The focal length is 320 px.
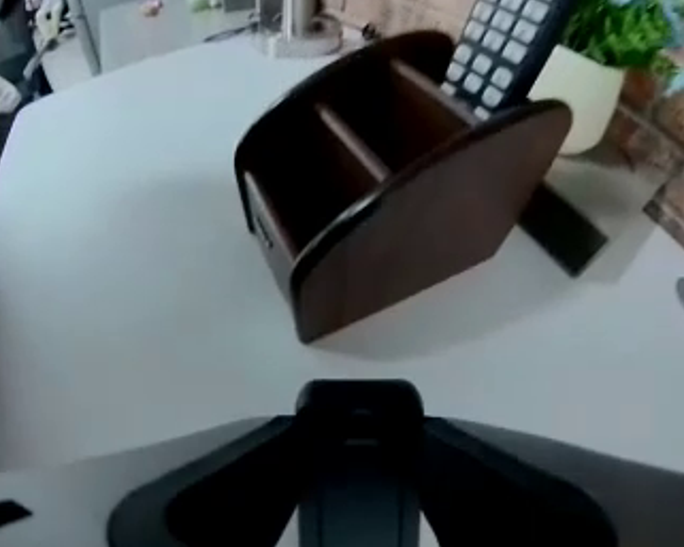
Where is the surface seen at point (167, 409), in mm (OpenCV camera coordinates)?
(-97, 76, 161)

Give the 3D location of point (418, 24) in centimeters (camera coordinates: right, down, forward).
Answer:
(11.7, -39.1, 42.1)

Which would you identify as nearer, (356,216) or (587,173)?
(356,216)

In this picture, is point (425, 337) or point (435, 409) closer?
point (435, 409)

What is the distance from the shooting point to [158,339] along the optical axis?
184 millimetres

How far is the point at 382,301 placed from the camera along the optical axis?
0.191 meters

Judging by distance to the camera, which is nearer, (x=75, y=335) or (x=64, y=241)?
(x=75, y=335)

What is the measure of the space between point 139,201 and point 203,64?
30.8 cm

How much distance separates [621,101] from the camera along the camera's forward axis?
0.250 m

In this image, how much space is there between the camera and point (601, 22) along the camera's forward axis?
0.149 meters

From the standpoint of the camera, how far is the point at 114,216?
0.795 ft

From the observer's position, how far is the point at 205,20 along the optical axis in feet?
2.106

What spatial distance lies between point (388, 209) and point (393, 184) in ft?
0.034

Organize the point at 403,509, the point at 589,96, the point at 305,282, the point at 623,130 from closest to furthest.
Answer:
the point at 403,509 < the point at 305,282 < the point at 589,96 < the point at 623,130

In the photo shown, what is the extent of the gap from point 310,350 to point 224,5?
0.928m

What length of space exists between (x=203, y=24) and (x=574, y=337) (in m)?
0.907

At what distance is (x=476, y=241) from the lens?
0.190 meters

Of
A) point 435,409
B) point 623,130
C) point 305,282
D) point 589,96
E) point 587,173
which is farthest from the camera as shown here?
point 623,130

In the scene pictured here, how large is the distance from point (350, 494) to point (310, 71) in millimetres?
473

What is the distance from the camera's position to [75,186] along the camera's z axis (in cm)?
26.6

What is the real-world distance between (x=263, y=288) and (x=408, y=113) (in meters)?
0.138

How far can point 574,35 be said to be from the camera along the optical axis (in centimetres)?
16.9

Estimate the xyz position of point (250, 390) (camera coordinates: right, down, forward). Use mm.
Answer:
(-51, 65, 170)
